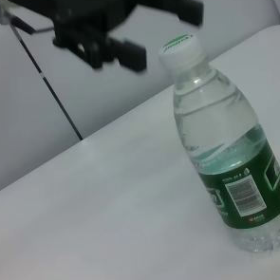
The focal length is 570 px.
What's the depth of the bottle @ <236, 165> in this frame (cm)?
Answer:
about 41.5 cm
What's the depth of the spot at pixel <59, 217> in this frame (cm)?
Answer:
about 67.6 cm
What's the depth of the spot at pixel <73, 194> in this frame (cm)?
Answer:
about 71.0 cm
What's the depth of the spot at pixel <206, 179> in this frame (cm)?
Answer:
about 43.2 cm
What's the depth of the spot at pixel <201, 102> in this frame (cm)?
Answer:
about 40.7 cm
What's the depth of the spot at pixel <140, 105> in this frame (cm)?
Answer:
about 87.0 cm
